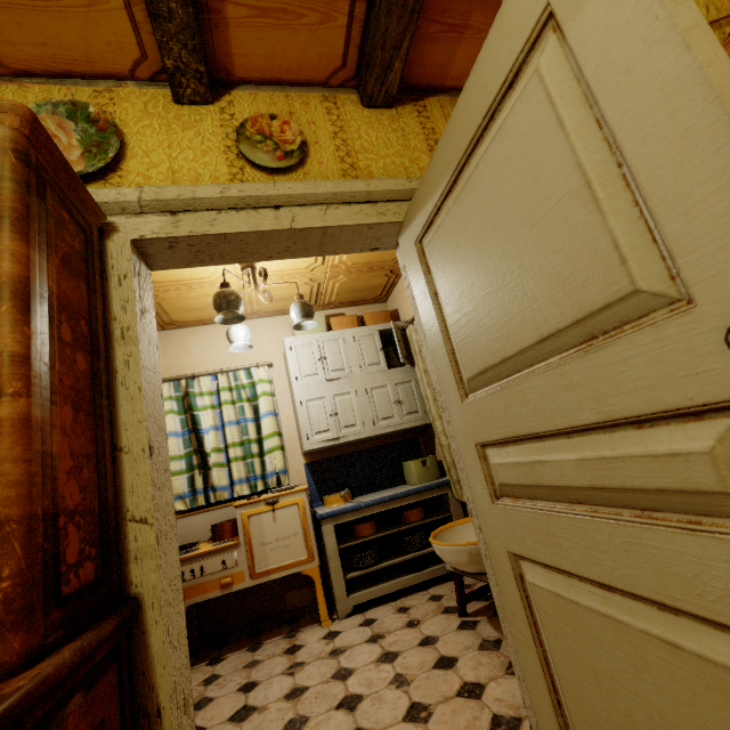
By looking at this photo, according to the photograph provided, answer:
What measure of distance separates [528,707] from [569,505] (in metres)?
0.96

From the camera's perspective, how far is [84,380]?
102 cm

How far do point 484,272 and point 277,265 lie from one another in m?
2.42

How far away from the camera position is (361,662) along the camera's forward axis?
2.23 meters

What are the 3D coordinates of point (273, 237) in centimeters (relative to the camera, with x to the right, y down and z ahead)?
(-38, -53, 151)

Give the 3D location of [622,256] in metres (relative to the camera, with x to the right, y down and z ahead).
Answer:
(0.49, -0.21, 0.69)

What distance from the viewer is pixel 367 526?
324 cm

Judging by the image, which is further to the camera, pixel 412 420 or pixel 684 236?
pixel 412 420

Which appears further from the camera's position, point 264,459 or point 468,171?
point 264,459

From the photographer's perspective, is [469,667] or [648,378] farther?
[469,667]

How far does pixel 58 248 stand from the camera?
3.28 ft

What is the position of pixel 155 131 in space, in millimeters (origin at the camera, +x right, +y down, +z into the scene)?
(-869, -969, 1516)

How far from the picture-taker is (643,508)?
754 mm

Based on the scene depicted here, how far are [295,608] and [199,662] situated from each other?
873mm

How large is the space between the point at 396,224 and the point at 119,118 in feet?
4.00

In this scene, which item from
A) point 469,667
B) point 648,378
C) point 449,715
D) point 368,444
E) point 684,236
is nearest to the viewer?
point 684,236

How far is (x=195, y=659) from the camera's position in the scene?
281 cm

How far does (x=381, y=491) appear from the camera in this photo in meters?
3.72

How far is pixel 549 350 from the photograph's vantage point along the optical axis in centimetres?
93

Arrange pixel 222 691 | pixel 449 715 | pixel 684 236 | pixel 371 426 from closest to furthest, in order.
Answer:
1. pixel 684 236
2. pixel 449 715
3. pixel 222 691
4. pixel 371 426

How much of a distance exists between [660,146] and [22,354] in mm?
1280

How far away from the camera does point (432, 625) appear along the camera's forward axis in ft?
8.09

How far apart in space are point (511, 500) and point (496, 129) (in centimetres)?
110
